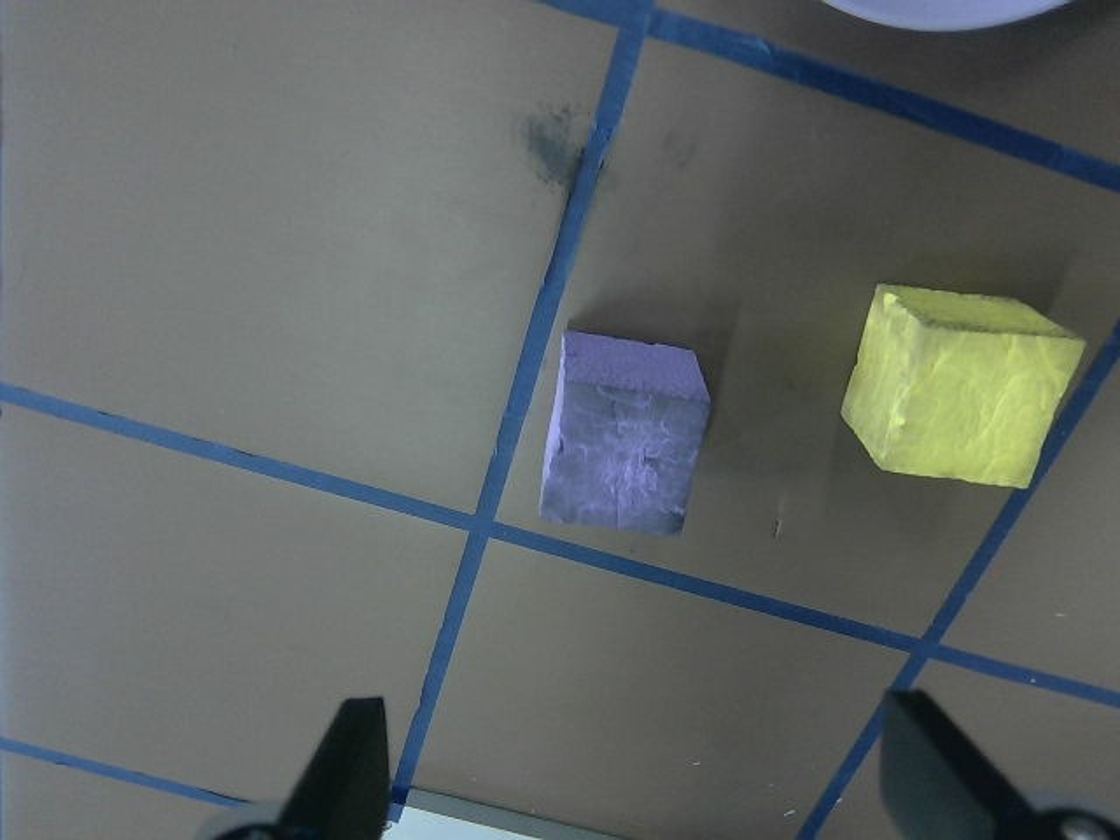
the yellow block near (961, 384)_width (centimetres)	7.8
the purple block near (623, 431)_width (centimetres)	5.9
the purple block near (623, 431) depth (centimetres)	31.3
